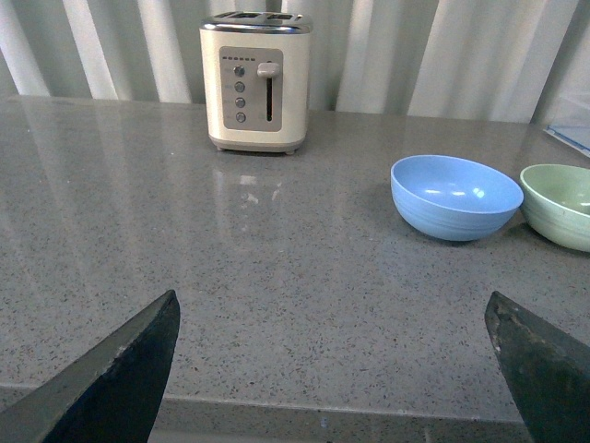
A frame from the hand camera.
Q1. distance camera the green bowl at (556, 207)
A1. ~35.3 cm

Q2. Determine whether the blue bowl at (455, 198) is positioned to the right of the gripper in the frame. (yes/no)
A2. Yes

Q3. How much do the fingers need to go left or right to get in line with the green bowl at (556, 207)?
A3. 24.5 cm right

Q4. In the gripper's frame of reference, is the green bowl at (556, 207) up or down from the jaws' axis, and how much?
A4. 9.1 cm down

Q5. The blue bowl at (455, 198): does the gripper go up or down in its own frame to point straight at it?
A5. Down

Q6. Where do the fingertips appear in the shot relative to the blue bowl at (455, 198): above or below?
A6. Below

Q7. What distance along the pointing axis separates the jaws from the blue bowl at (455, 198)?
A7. ~31.7 cm

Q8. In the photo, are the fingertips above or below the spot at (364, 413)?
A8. Above

